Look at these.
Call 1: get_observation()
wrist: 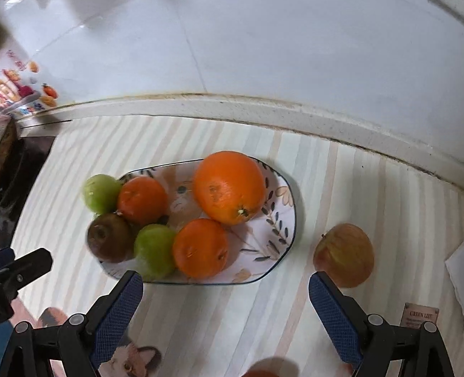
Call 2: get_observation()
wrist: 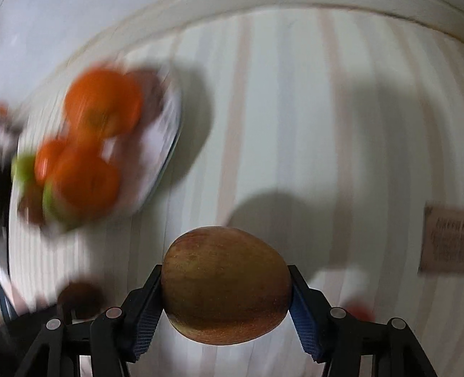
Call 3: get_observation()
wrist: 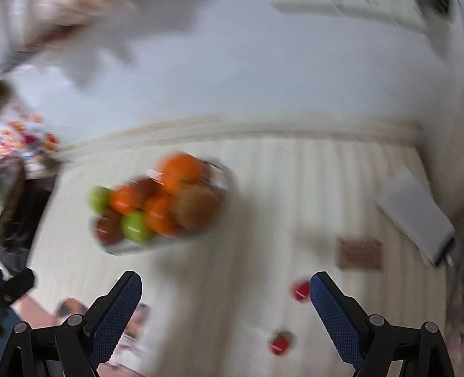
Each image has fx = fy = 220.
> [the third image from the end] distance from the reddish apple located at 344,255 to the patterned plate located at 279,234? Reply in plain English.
Just about 3.1 inches.
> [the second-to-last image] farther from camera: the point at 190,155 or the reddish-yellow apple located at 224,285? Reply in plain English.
The point at 190,155, it's more distant.
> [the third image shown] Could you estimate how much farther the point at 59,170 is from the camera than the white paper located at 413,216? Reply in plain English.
The point at 59,170 is farther by 13.3 inches.
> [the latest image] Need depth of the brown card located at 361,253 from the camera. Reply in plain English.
Maybe 10.9 inches.
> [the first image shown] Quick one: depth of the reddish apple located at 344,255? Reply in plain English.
About 7.0 inches from the camera.
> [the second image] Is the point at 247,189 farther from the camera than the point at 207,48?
no
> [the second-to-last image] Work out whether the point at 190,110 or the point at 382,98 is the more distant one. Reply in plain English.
The point at 190,110 is further.
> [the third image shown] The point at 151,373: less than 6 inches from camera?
no
